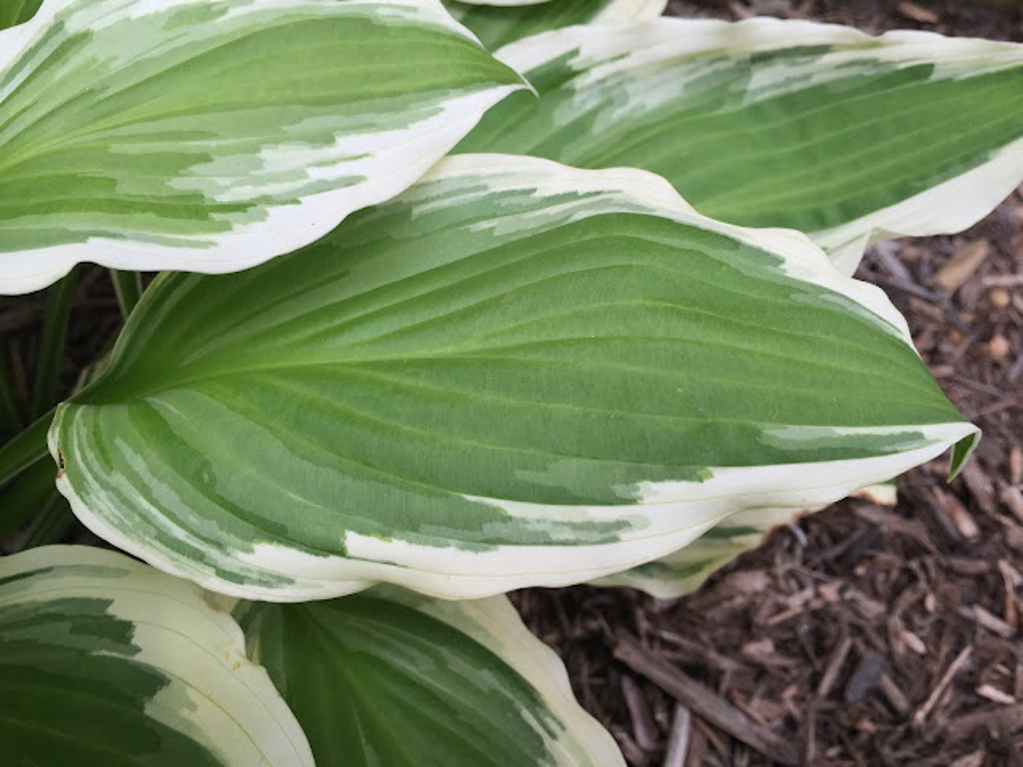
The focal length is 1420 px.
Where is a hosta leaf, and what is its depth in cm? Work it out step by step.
Location: (491, 392)
Endpoints: (56, 443), (907, 347)
Apparent size = √((907 - 56)² + (443 - 347)²) = 856 px
Real size ≈ 15.5 cm
Distance = focal length · real size / apparent size = 1420 · 15.5 / 856 = 25.7 cm
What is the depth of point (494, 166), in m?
0.273
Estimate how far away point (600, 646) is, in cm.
36.8
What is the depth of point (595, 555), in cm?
24.5
